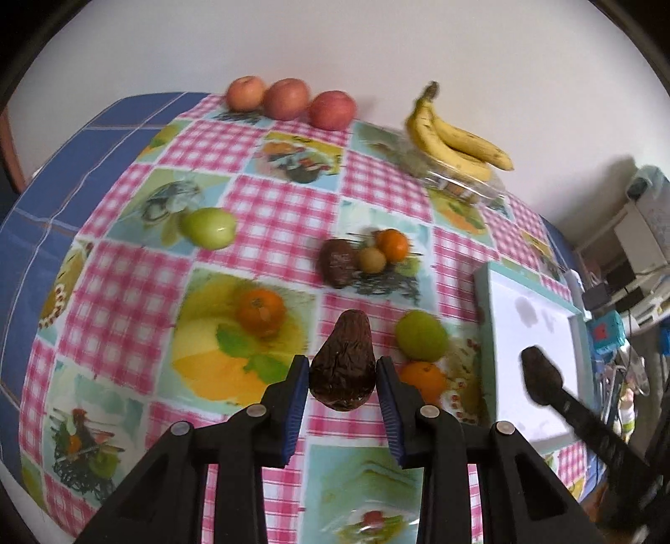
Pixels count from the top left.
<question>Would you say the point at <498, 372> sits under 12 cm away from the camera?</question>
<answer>Nope.</answer>
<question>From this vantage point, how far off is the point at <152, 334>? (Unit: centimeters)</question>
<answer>About 16.0 cm.</answer>
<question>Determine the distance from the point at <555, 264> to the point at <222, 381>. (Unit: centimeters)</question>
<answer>About 59.6 cm.</answer>
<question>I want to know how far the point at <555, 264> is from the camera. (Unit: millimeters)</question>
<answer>I'd estimate 394 mm.</answer>
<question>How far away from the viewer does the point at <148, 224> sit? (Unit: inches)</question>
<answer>About 7.7 in from the camera.</answer>
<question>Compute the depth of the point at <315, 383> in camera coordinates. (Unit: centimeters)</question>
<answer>10.9 cm from the camera.</answer>
